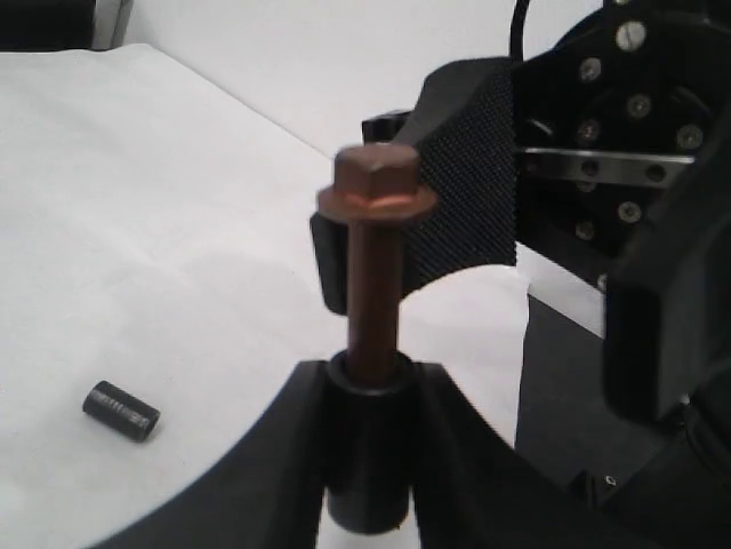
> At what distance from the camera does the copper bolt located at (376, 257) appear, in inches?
3.6
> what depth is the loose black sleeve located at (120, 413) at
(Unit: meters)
0.272
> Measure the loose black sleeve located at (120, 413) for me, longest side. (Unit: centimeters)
3.5
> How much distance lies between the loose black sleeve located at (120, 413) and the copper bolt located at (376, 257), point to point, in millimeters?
230
